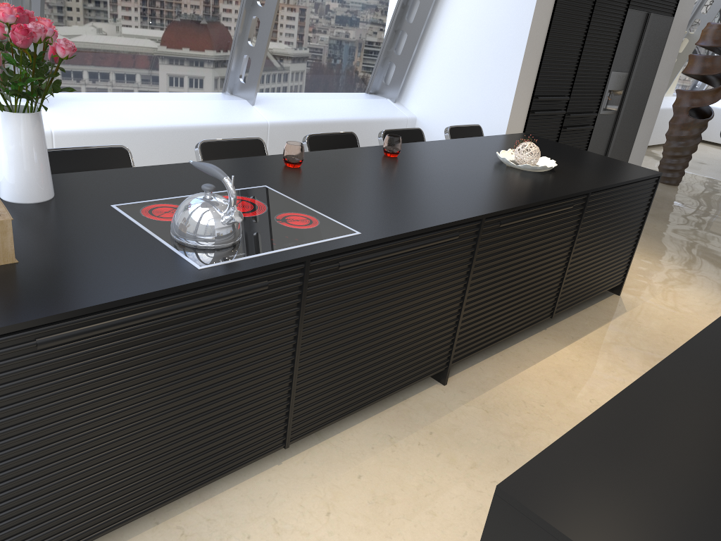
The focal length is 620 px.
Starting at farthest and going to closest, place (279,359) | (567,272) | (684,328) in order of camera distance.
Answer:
(684,328) > (567,272) > (279,359)

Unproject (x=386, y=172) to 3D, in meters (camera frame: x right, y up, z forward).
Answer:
(0.12, 0.47, 2.97)

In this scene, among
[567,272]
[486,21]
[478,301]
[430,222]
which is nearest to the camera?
[430,222]

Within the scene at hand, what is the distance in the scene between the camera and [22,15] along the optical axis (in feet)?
6.14

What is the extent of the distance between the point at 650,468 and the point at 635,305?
313cm

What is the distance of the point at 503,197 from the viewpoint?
2.85 m

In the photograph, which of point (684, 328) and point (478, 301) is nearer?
point (478, 301)

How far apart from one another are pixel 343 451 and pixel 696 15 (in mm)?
9673

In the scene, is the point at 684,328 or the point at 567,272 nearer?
the point at 567,272

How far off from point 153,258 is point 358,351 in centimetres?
88

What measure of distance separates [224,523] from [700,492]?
4.69ft

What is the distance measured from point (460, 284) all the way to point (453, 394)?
55 cm

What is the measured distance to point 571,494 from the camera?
3.70ft

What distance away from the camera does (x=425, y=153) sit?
3.44 meters

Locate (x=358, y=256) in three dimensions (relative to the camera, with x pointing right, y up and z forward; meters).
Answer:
(-0.01, 0.05, 2.13)

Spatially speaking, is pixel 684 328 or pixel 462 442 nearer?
pixel 462 442

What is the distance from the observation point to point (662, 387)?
1.51 m

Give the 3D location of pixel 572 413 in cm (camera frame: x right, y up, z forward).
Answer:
(98, -66, 287)

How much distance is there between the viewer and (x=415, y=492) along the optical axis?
2.27 meters

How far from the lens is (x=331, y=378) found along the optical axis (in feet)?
7.49

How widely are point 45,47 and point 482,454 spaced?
2.17 meters

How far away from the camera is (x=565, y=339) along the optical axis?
3.52m

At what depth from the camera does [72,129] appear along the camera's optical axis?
375 cm
